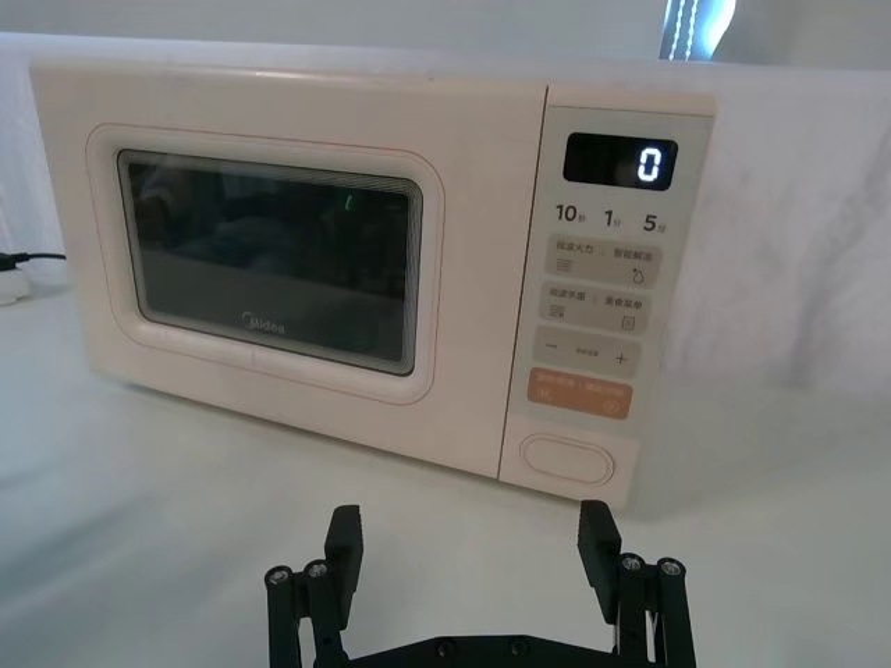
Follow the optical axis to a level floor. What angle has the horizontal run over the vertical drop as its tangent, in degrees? ~68°.
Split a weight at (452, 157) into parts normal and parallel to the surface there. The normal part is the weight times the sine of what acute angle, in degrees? ~2°.
